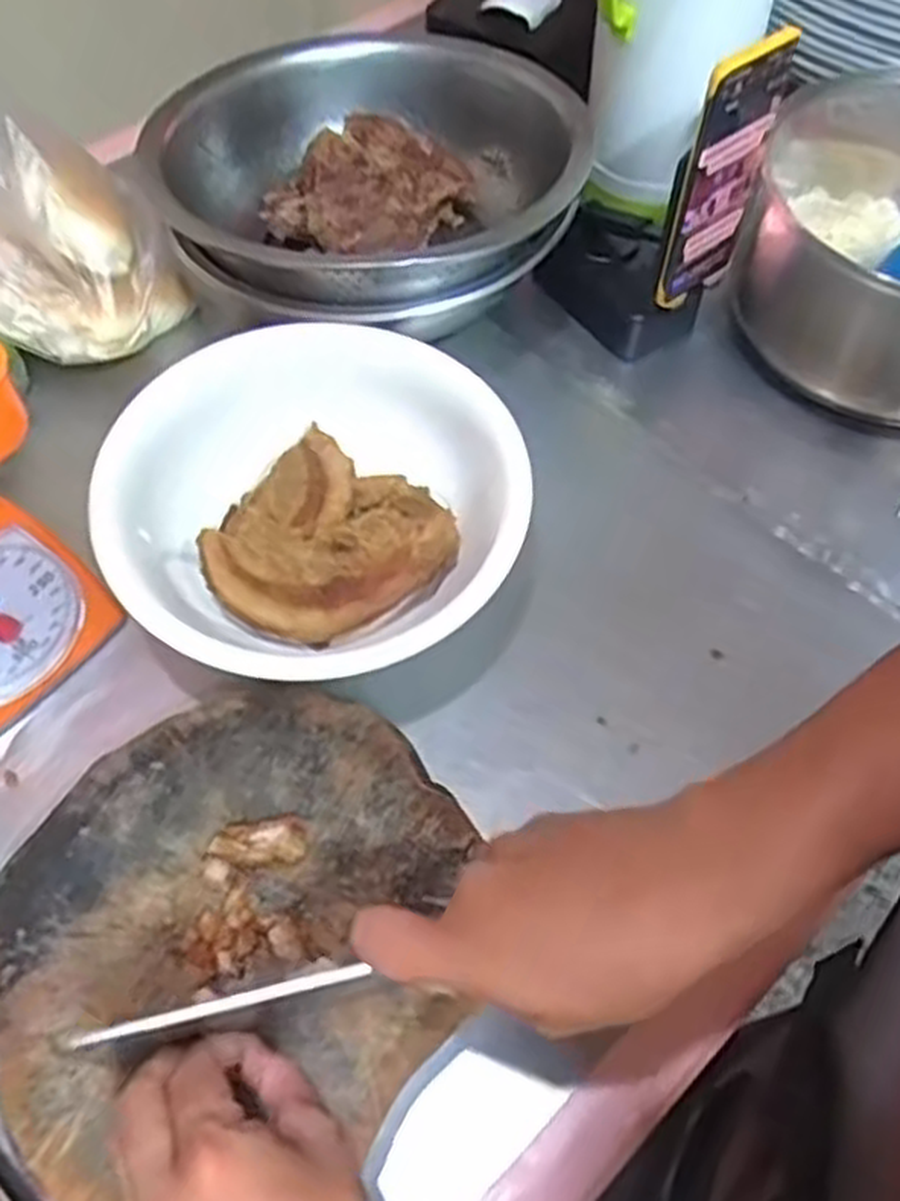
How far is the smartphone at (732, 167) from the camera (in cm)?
59.6
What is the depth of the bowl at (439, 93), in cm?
69.6
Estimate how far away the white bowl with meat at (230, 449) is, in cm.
57.0
